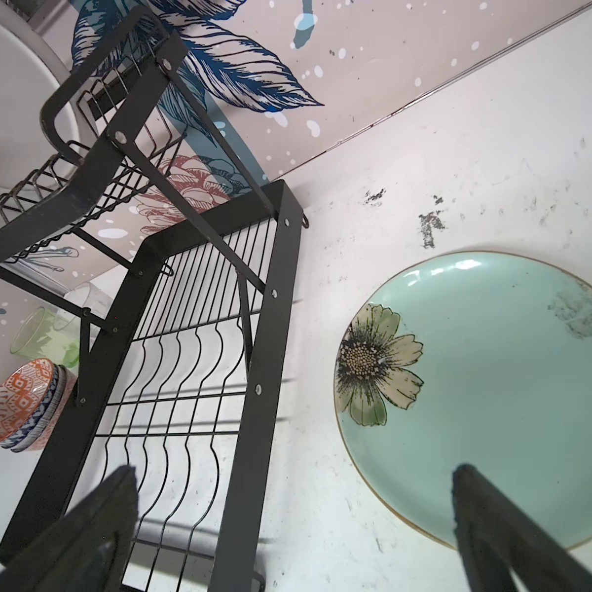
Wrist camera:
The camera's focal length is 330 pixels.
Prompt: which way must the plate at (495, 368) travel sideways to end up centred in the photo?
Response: left

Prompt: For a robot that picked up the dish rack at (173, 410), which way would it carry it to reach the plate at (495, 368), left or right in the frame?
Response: right

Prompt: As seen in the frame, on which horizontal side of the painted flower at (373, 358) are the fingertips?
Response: left

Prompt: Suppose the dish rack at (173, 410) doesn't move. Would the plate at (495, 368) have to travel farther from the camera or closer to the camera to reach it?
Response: farther

